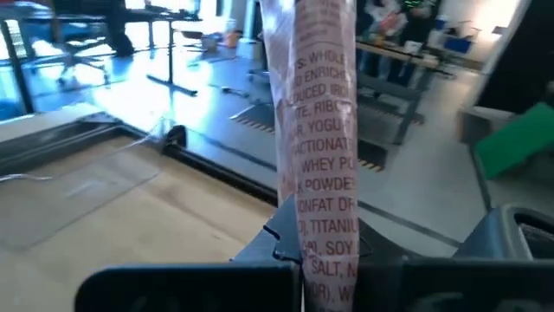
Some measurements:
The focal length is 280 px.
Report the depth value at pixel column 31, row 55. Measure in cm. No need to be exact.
Pixel column 31, row 55 sits about 257 centimetres away.
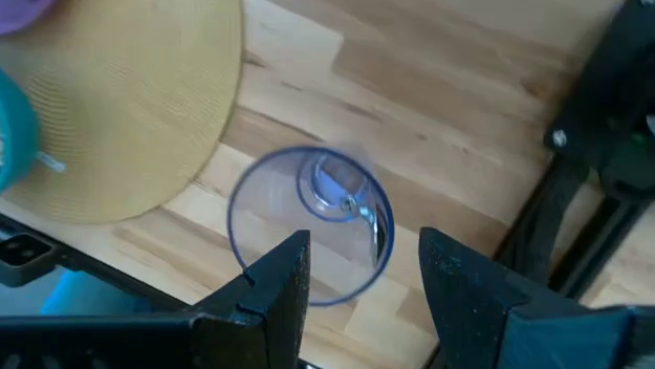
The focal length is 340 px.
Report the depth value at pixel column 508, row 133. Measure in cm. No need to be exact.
Pixel column 508, row 133 sits about 28 centimetres away.
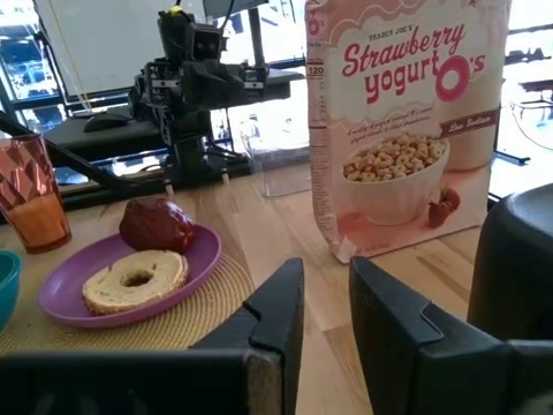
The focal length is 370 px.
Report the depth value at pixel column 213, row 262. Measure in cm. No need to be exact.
Pixel column 213, row 262 sits about 40 centimetres away.
